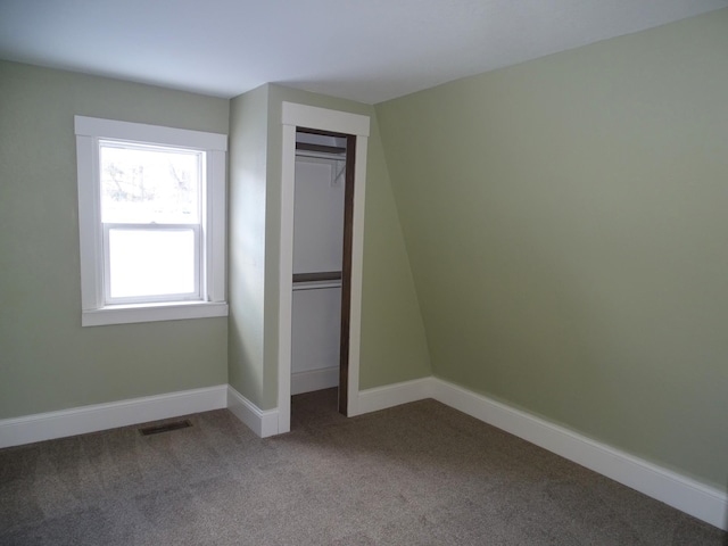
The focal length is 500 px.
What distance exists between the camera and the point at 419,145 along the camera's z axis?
3.36m

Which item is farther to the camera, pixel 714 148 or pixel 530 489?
pixel 530 489

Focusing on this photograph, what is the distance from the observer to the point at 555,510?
2695 millimetres

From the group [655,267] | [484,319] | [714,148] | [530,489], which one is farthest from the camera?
[484,319]

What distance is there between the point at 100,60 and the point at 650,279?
3.24 meters

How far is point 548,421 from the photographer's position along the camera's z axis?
3.43 metres

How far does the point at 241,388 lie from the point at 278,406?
15.8 inches

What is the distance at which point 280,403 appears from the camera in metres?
3.48

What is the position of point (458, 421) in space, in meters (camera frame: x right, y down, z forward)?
(0.74, 1.15, 3.84)

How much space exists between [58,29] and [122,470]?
2.40m

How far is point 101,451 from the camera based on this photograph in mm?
3146

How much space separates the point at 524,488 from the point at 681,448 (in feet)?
2.89

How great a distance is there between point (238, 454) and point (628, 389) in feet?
7.96

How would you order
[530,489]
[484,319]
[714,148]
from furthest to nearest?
[484,319]
[530,489]
[714,148]

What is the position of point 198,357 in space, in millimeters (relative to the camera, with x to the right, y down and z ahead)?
(-1269, 650, 3799)

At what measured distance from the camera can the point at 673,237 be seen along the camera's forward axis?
2.29m

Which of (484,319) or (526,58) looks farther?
(484,319)

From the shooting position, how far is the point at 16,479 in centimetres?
278

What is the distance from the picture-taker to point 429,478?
3000 millimetres

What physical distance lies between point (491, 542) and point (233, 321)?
234cm

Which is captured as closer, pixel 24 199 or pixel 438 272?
pixel 24 199

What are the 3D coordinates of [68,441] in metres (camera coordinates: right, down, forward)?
(-1.93, 1.11, 3.24)

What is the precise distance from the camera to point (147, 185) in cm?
355
